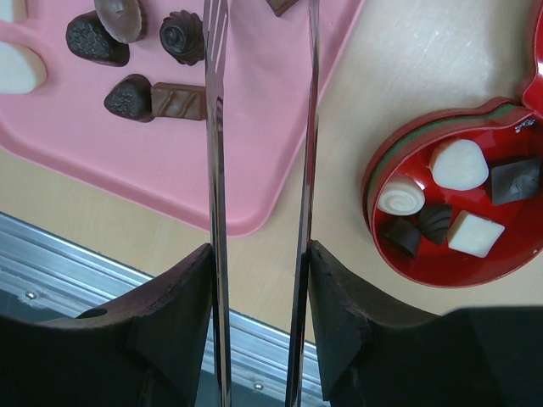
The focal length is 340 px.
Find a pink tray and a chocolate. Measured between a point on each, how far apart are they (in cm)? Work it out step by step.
Pink tray: pixel (151, 164), depth ≈ 24.4 cm
Chocolate: pixel (89, 41), depth ≈ 19.3 cm
Gap in the image plane ≈ 6.8 cm
Depth gap = 24.4 − 19.3 = 5.1 cm
Straight-line distance = √(gap in the image plane² + depth gap²) = √(6.8² + 5.1²) = 8.5 cm
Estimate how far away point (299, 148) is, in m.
0.228
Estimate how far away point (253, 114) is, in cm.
21.9
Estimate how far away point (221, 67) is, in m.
0.208
